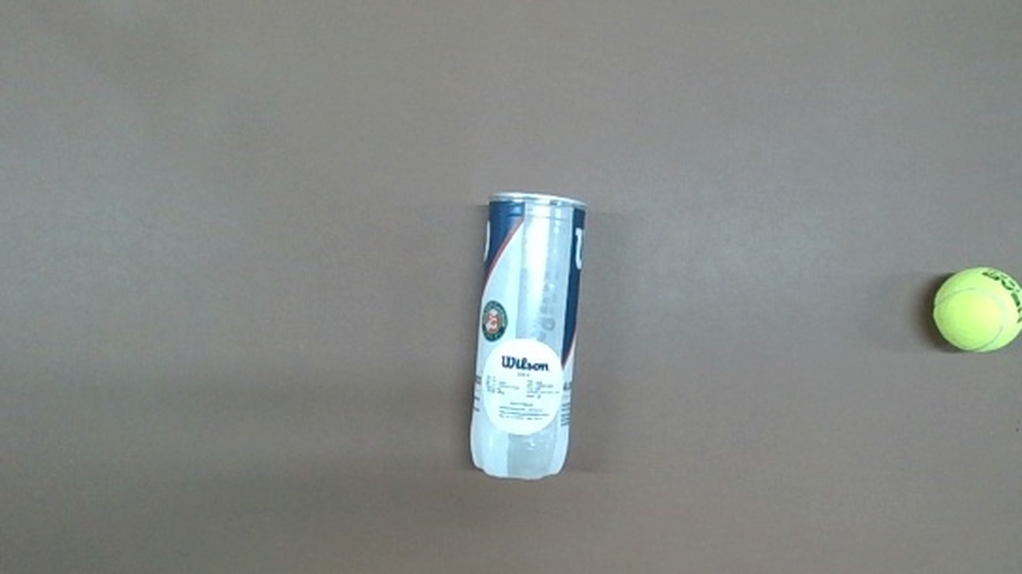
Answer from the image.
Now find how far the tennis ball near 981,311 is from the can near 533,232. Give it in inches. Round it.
14 in.
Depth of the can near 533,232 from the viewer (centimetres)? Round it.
52 cm.
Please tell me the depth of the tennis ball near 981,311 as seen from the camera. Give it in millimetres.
551 mm.
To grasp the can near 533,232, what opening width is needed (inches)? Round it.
3 in.
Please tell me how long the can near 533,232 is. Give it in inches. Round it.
8 in.
